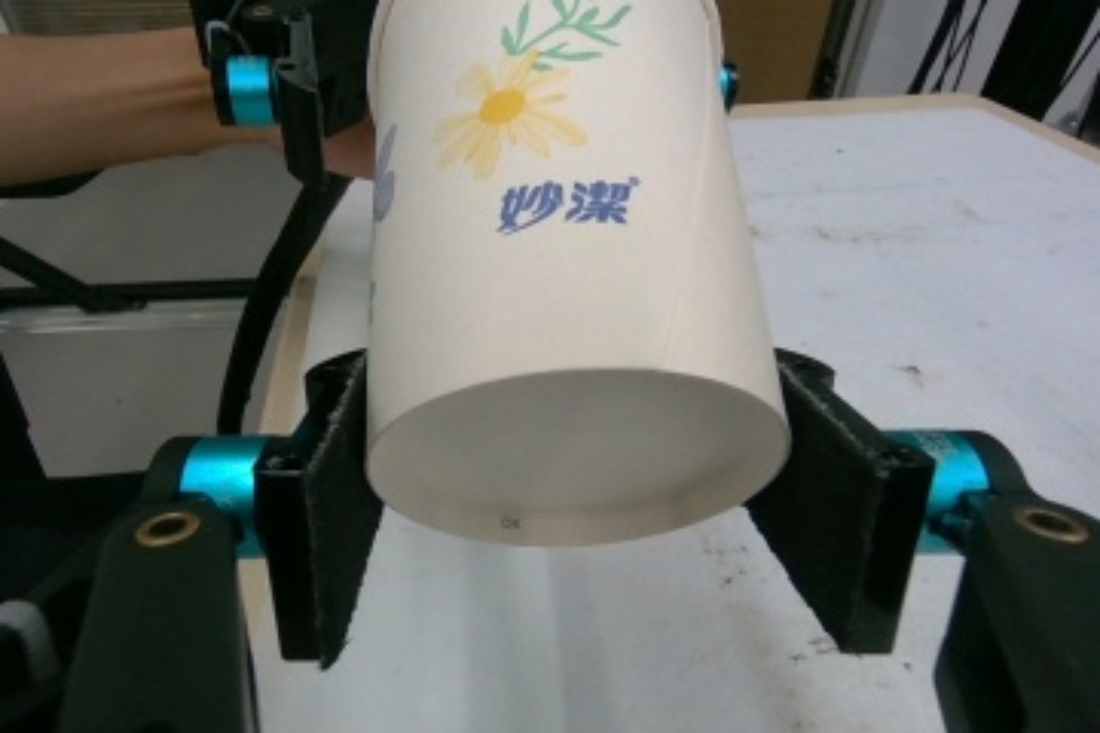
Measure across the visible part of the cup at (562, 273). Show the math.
Physical span ≈ 4.3 cm
Opposite edges: (374, 273), (756, 273)
Apparent span = 756 - 374 = 382 px
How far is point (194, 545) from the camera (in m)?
0.060
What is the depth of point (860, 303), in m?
0.318
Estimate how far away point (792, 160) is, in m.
0.454
